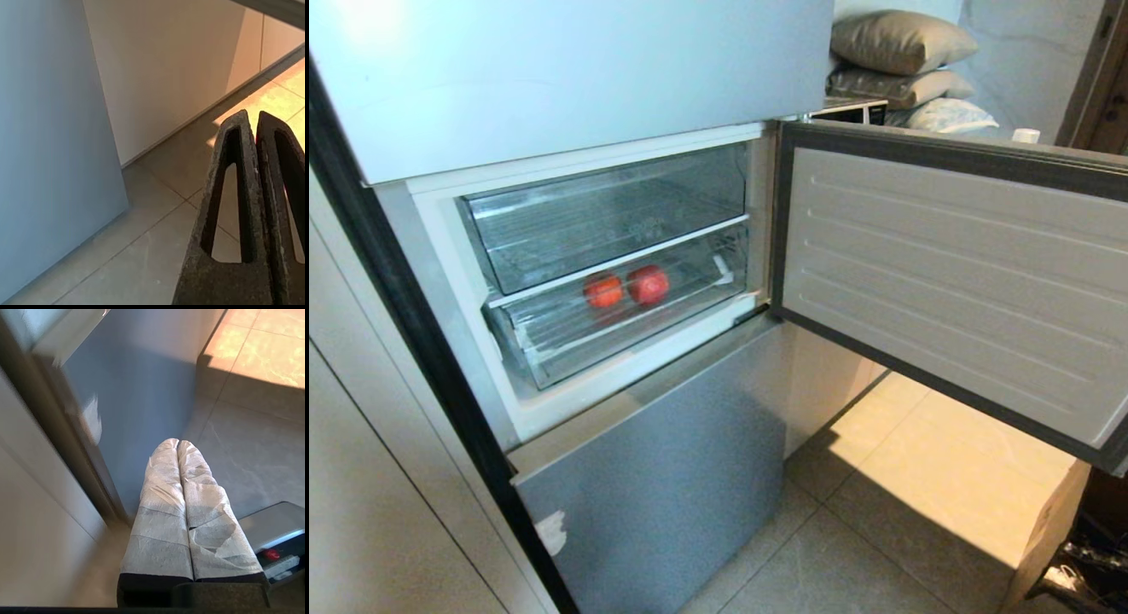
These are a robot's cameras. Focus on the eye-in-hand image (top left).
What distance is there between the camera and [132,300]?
1.09 m

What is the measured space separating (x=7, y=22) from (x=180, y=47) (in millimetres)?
503

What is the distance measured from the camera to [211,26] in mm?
1194

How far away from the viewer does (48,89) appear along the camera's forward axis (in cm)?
87.7

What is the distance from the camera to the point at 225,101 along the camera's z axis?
59.83 inches

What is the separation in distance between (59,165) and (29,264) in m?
0.27

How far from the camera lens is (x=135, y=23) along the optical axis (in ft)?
3.38

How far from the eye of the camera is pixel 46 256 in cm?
112.4

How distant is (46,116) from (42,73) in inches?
3.69

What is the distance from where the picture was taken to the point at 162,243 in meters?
1.18

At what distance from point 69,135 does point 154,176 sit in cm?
42.8

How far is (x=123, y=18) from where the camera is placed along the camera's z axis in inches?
39.33

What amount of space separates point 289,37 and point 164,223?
2.486ft

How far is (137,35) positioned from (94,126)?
0.23m

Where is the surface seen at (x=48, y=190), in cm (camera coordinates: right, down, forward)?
(-22.1, 8.1, 101.3)

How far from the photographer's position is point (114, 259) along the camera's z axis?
1174 mm

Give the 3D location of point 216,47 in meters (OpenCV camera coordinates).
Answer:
(0.179, -0.297, 1.252)

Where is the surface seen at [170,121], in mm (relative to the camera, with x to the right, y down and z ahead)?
(50, -88, 1288)
